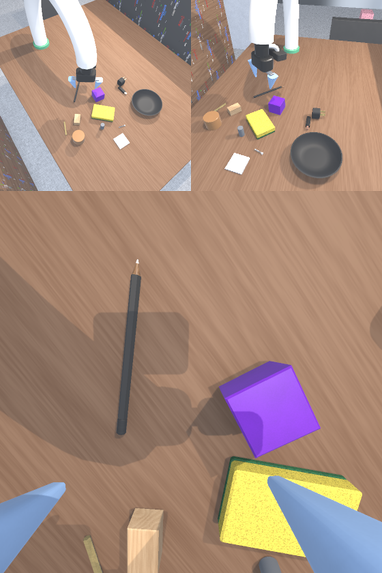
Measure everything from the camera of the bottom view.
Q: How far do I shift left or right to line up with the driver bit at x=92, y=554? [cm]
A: 8.0 cm left
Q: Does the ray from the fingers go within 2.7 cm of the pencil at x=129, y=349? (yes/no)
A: No
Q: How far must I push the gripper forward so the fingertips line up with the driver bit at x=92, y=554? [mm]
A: 102 mm
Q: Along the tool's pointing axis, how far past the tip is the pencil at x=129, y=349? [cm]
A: 8.9 cm
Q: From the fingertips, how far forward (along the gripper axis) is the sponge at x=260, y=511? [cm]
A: 7.3 cm
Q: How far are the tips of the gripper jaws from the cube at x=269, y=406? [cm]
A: 7.9 cm
